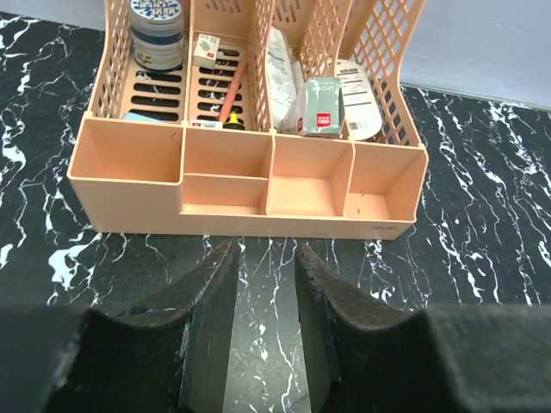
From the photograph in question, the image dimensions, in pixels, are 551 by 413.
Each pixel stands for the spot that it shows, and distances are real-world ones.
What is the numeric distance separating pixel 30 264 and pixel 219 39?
0.371m

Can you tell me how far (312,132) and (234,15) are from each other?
269 mm

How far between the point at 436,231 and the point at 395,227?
8.2 centimetres

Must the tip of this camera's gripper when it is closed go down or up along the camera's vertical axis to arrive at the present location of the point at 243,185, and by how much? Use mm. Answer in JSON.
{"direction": "up", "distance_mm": 41}

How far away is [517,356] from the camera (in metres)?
0.031

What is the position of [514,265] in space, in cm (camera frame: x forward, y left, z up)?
(40.6, -29.8, -6.9)

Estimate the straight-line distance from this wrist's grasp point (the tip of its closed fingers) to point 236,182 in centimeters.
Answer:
17.6

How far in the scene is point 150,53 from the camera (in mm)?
416

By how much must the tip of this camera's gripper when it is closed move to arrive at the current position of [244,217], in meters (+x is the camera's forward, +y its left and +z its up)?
(0.168, 0.021, 0.011)

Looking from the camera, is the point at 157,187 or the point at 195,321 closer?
the point at 195,321

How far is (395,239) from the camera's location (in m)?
0.389

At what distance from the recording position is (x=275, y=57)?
449 millimetres

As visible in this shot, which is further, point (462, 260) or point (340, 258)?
point (462, 260)

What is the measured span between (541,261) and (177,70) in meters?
0.528

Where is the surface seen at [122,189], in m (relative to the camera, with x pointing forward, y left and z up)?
(0.265, 0.115, 0.015)

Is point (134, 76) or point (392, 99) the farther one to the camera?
point (134, 76)

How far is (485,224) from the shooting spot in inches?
16.94

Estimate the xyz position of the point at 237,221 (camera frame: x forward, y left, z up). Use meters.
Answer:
(0.323, 0.031, -0.012)

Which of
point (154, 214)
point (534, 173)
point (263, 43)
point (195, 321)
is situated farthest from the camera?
point (534, 173)

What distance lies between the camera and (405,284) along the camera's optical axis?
361 mm

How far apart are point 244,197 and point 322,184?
91 mm

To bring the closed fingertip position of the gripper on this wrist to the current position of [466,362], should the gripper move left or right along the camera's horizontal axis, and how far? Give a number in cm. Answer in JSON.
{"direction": "right", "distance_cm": 2.0}

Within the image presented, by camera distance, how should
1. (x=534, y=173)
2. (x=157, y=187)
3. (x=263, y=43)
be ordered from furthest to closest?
(x=534, y=173) → (x=263, y=43) → (x=157, y=187)

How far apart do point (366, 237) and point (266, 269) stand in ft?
0.394

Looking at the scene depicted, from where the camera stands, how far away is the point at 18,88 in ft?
1.272

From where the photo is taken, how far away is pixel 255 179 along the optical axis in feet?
1.032

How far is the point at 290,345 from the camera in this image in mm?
304
